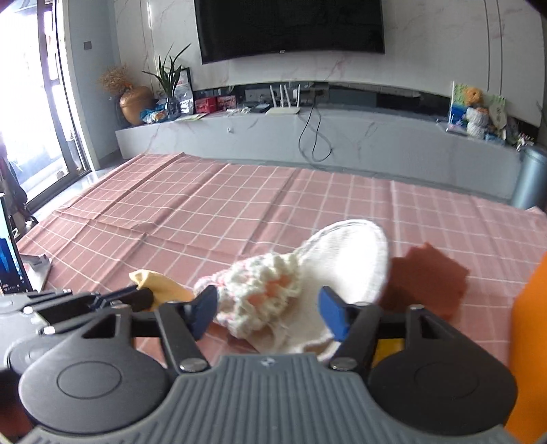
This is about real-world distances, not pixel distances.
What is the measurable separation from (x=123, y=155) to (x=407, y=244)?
2584mm

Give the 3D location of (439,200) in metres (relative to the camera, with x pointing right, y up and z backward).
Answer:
(0.290, 0.051, -0.371)

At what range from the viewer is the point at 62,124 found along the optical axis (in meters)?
1.726

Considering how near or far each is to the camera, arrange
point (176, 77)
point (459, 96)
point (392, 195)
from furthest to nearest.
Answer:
1. point (176, 77)
2. point (459, 96)
3. point (392, 195)

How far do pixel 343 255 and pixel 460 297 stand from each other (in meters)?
0.113

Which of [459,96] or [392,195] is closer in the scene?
[392,195]

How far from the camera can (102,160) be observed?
83.28 inches

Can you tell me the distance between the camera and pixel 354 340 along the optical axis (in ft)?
0.224

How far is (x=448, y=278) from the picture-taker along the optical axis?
7.34 inches

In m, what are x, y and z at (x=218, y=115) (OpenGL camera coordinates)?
(-0.349, 0.772, -1.600)

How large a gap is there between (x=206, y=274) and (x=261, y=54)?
1552 millimetres

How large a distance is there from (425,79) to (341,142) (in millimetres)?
692

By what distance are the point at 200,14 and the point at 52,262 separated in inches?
70.53

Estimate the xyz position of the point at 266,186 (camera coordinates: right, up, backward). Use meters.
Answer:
(-0.007, 0.077, -0.454)

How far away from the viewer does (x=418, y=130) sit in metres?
1.119

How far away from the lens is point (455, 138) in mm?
1039

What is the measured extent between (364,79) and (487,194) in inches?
39.67

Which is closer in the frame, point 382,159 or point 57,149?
point 382,159

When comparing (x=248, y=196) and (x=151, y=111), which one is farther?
(x=151, y=111)

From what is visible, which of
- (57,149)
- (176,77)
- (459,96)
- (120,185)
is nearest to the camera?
(120,185)

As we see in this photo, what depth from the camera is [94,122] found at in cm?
190.1

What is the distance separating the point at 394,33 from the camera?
101.8 centimetres

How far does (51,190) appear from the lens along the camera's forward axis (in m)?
1.810
